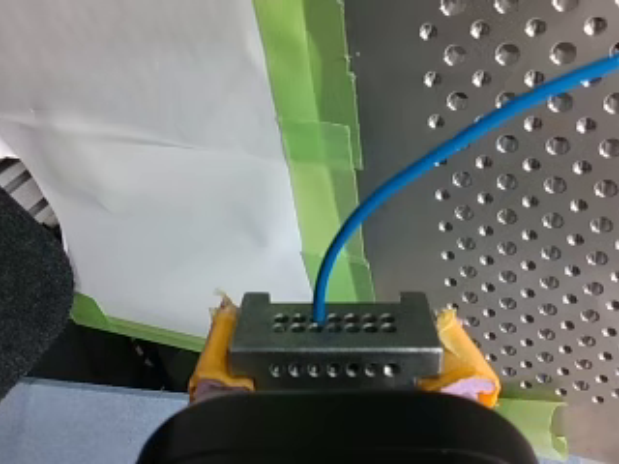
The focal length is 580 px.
Q: How far does the spot at pixel column 43, row 300 lie from the point of view of this shot?
A: 0.494 m
Q: distance camera the spot at pixel column 349, row 254
A: 0.338 m
Q: am i right that the spot at pixel column 260, row 126 is further from camera than the spot at pixel column 387, row 80
A: yep
Q: the depth at the spot at pixel column 62, row 134?
A: 0.411 m
Q: How far away from the viewer does the spot at pixel column 173, row 55 sit?
A: 0.304 m
Q: What's the range from the camera to the spot at pixel column 558, row 231?
A: 0.268 m
Q: Between the spot at pixel column 62, row 134 and the spot at pixel column 260, row 126, what's the distance?
A: 0.181 m
